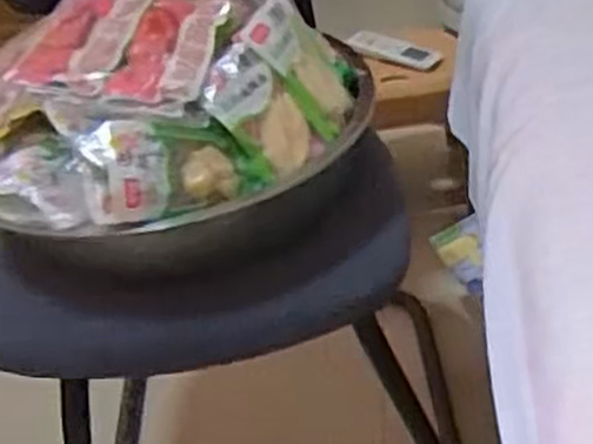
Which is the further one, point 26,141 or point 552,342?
point 26,141

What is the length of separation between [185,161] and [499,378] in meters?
0.328

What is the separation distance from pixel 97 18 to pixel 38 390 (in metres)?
0.967

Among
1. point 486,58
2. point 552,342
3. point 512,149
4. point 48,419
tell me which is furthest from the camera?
point 48,419

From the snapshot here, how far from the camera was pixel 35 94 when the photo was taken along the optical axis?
763mm

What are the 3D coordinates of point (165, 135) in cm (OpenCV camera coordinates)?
(-9.7, -6.8, 74.1)

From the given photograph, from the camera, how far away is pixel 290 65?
2.604ft

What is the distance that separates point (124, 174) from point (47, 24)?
0.186 meters

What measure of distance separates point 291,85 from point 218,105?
6.5 cm

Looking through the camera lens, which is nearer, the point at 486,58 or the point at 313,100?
the point at 313,100

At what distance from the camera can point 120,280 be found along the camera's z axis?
822 mm

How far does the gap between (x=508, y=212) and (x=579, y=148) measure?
0.308ft

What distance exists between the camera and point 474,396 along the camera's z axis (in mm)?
1353

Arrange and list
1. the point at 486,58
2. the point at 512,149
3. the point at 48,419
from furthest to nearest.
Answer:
the point at 48,419
the point at 486,58
the point at 512,149

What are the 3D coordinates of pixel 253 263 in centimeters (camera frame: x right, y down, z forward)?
(-3.5, 3.9, 82.8)

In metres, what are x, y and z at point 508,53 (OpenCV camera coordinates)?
(0.225, -0.182, 0.904)

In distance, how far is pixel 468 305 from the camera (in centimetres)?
133.3

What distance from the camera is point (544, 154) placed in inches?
28.52

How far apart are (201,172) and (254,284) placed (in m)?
0.124

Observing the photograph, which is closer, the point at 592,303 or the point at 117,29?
the point at 592,303

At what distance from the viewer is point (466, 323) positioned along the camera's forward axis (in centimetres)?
133.7

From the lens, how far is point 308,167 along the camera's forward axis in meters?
0.760

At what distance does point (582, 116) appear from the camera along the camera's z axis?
2.470 ft
